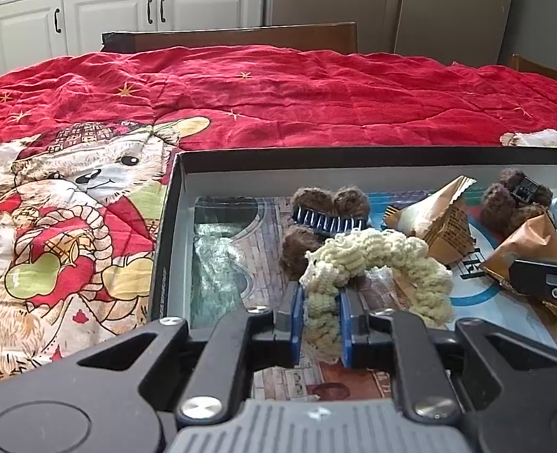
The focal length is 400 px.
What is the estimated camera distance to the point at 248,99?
0.388 m

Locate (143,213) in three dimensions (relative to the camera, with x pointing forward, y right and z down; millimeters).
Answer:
(248, -88, -7)

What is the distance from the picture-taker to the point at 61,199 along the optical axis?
0.839 feet

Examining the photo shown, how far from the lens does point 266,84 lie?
1.336ft

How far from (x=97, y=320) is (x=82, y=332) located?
1.1cm

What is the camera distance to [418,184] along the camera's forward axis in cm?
26.2

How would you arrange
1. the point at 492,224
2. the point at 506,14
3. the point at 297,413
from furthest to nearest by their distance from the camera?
1. the point at 506,14
2. the point at 492,224
3. the point at 297,413

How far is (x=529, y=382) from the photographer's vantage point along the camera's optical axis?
59mm

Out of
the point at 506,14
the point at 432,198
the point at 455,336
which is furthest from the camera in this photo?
the point at 506,14

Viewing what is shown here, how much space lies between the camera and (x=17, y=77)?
0.427 meters

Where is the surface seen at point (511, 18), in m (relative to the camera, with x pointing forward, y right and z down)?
(1.245, 0.922, -0.831)

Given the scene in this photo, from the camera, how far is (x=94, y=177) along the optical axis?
10.87 inches

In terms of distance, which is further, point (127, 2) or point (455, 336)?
point (127, 2)

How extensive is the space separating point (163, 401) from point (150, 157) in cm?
25.5

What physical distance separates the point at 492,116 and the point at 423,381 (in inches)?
16.86

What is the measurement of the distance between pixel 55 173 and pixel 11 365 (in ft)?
0.565

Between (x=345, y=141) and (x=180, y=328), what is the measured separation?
266mm

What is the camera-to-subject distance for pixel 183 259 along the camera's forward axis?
20.5 centimetres

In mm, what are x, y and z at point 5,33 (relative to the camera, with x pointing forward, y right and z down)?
(1409, -1337, -869)

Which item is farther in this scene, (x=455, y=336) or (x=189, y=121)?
(x=189, y=121)

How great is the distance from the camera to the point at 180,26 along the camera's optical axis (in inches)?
59.43

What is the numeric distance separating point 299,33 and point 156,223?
20.68 inches

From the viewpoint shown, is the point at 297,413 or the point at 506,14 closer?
the point at 297,413
